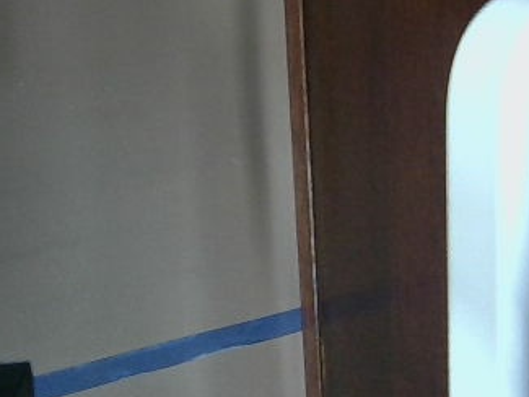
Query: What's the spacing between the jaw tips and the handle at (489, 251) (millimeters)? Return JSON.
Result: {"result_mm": 58}
